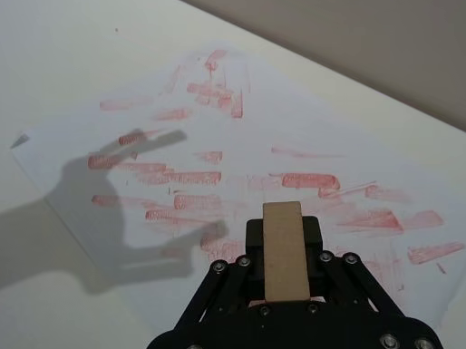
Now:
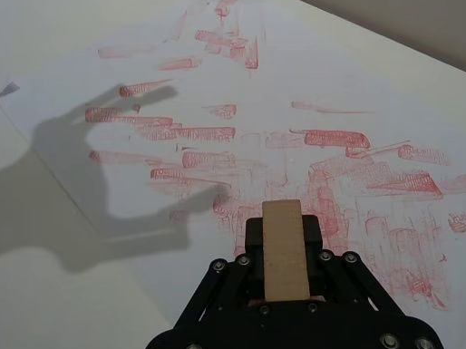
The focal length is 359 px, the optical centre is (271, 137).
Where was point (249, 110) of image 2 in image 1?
[234, 156]
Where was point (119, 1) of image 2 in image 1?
[120, 57]
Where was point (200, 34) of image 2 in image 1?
[191, 87]
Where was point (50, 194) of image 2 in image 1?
[57, 234]
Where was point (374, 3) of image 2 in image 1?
[346, 56]
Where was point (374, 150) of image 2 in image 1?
[344, 190]
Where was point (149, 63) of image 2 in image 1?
[145, 114]
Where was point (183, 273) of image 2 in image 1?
[173, 304]
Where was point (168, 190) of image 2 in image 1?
[161, 230]
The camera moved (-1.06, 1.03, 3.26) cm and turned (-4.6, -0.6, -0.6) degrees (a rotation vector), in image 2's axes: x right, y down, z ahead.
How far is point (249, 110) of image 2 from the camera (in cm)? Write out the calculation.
In image 1: (234, 156)
Lens distortion: small
Without the rotation = (234, 156) rotated by (4.6, 0.6, 0.6) degrees = (238, 127)
Disparity in y = 127 - 110 = 17 px
Pixels from centre = 127 - 137 = -10 px
Depth = (focal length * move down - pixels from centre * move ahead) / disparity = (359 * 1.03 - (-10) * 3.26) / 17 = (369.77 - (-32.6)) / 17 = 402.37 / 17 = 23.7 cm
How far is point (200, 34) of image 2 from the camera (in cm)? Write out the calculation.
In image 1: (191, 87)
Lens distortion: small
Without the rotation = (191, 87) rotated by (4.6, 0.6, 0.6) degrees = (194, 57)
Disparity in y = 57 - 34 = 23 px
Pixels from centre = 57 - 137 = -80 px
Depth = (focal length * move down - pixels from centre * move ahead) / disparity = (359 * 1.03 - (-80) * 3.26) / 23 = (369.77 - (-260.8)) / 23 = 630.57 / 23 = 27.4 cm
